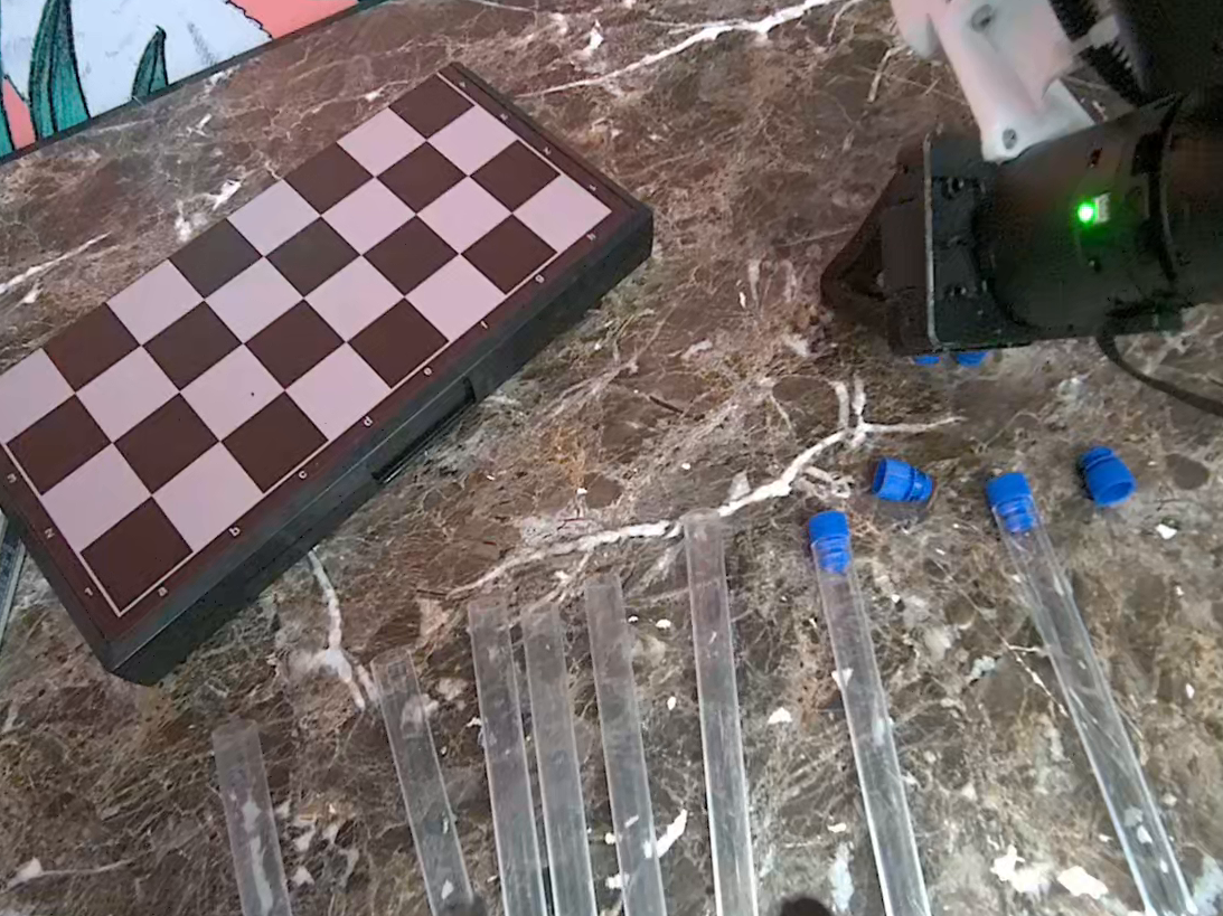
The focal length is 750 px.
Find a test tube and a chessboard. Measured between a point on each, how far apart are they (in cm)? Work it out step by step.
Test tube: at (702, 529), depth ≈ 31.6 cm
Chessboard: at (225, 407), depth ≈ 31.0 cm
Gap across the image ≈ 20.2 cm
Depth gap = 31.6 - 31.0 = 0.6 cm
Distance = √(gap across the image² + depth gap²) = √(20.2² + 0.6²) = 20.2 cm
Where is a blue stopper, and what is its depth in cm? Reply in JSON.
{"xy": [1104, 473], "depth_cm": 30.8}
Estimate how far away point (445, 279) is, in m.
0.335
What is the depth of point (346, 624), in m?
0.303
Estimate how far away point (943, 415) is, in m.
0.335
